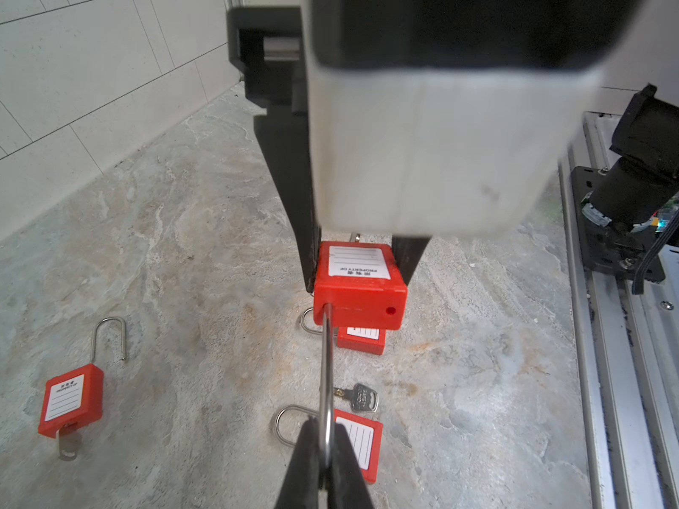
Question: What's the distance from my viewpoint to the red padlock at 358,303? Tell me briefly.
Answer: Close to 11.6 cm.

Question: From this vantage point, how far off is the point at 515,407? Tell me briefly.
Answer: Approximately 25.5 cm.

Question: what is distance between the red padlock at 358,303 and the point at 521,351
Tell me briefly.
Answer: Roughly 25.3 cm.

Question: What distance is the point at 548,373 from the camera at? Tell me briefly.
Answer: About 27.6 cm.

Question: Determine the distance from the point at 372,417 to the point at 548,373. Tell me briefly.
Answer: The distance is about 17.1 cm.

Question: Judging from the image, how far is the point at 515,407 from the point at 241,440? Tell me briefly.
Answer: Looks like 23.9 cm.

